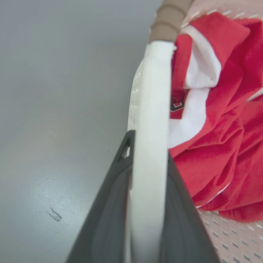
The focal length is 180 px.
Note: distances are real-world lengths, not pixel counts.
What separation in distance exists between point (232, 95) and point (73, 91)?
15.4 centimetres

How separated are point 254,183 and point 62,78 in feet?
0.74

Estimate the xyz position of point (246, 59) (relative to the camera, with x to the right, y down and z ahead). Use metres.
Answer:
(0.091, -0.057, 0.133)

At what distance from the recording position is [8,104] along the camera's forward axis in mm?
186

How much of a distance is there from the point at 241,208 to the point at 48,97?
9.78 inches

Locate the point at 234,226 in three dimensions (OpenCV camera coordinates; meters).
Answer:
(0.115, 0.108, 0.195)

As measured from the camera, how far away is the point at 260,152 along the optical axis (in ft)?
0.56

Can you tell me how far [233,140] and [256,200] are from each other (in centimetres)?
8.5

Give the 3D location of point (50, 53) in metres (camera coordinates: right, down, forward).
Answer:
(-0.086, -0.084, 0.185)

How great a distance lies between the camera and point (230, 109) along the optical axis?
13.7 cm

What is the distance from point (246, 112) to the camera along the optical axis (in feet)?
0.58

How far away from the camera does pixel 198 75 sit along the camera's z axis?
11.5cm

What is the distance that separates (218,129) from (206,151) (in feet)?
0.06

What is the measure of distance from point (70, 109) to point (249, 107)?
18.9 cm

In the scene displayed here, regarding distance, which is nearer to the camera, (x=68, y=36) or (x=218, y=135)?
(x=218, y=135)

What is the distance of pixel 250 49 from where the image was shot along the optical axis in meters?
0.13

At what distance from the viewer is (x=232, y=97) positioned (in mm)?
132

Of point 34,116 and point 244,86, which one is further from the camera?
point 34,116

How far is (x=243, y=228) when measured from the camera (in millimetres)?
194

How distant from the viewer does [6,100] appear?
7.30 inches

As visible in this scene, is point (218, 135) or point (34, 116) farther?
point (34, 116)
